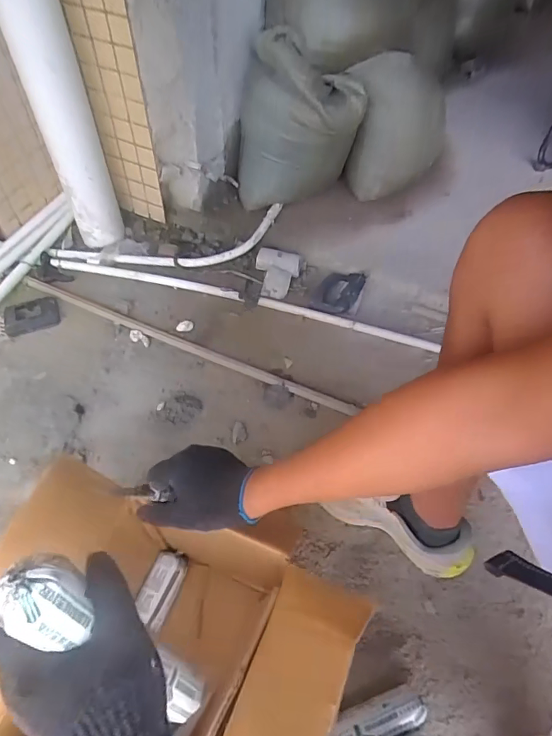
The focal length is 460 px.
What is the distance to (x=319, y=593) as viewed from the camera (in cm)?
48.7

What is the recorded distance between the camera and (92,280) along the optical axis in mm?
1065

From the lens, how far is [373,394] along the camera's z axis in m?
0.913

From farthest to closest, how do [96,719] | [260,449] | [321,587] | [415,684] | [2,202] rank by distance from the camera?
[2,202] → [260,449] → [415,684] → [321,587] → [96,719]

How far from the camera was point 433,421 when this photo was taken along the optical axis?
1.289 ft

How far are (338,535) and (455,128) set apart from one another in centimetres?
107.1

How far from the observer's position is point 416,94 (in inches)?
42.06

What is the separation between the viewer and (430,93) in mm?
1106

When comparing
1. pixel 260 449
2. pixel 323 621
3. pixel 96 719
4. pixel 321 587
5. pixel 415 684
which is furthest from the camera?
pixel 260 449

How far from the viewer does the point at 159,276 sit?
3.562 feet

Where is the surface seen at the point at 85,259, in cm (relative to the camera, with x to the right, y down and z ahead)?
(-45.6, -25.9, 109.8)

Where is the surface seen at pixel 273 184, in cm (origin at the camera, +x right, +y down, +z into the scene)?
(-0.7, -43.8, 109.5)

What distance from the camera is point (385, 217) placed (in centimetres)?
115.6

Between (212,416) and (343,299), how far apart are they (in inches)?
15.40

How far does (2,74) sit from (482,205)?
3.910 ft

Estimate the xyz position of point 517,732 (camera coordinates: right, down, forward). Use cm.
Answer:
(33.8, 51.0, 64.2)

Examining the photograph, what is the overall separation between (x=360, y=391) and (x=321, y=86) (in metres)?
0.603

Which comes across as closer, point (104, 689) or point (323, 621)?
point (104, 689)

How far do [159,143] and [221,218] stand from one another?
0.232 m

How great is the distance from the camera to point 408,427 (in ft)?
1.332

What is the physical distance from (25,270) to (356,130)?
2.642ft

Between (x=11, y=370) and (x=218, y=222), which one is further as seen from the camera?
(x=218, y=222)

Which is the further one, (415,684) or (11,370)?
(11,370)
